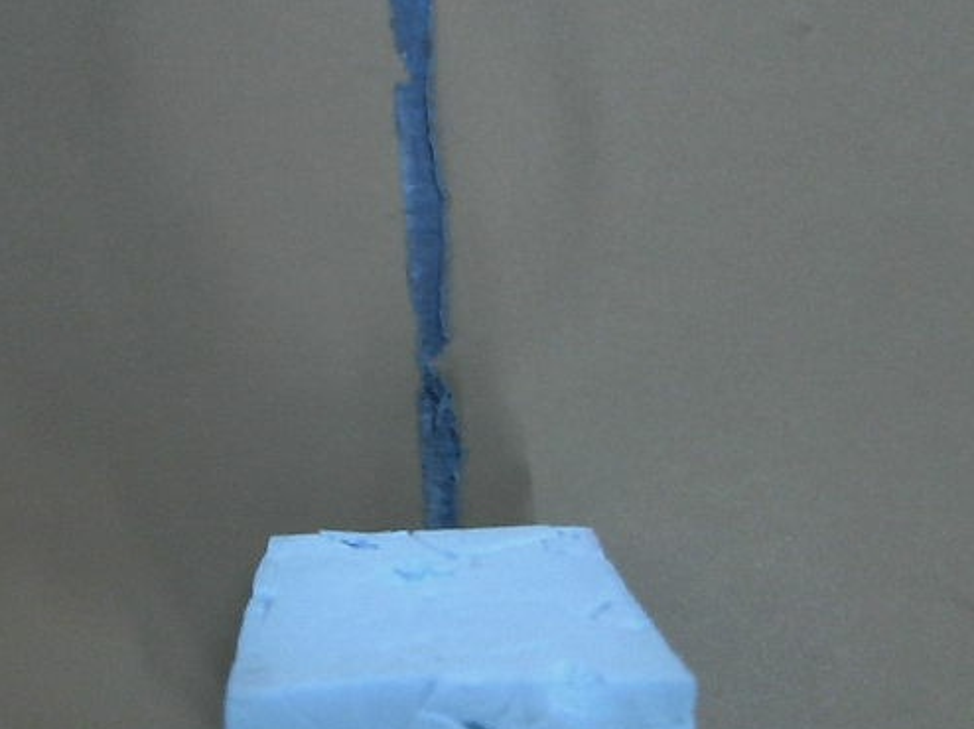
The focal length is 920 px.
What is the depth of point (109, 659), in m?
0.195
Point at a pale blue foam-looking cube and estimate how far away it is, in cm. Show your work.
Position in the image: (460, 655)
Edge pixels: (237, 655), (675, 655)
Span in the image = 675 − 237 = 438 px
Actual span ≈ 6.0 cm
Distance from the camera = focal length × actual span / span in the image = 920 × 6.0 / 438 = 12.6 cm
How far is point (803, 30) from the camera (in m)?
0.188
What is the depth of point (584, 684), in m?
0.121
